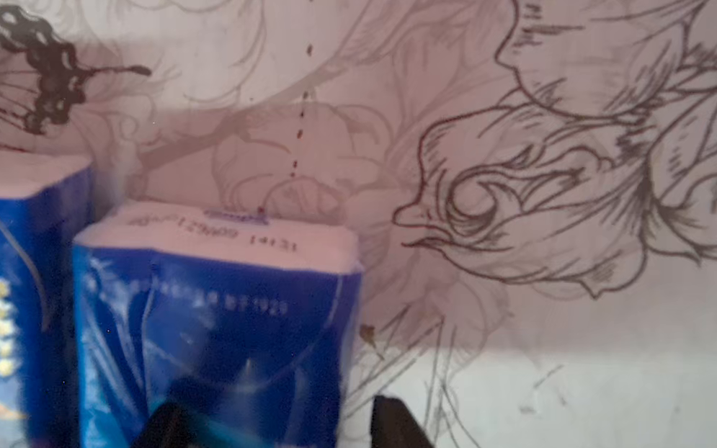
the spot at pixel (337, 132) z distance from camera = 10 cm
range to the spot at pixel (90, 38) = 9 cm
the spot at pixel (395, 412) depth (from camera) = 9 cm
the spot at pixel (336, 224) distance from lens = 11 cm
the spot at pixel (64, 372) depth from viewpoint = 9 cm
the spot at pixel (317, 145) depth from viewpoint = 10 cm
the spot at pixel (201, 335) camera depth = 8 cm
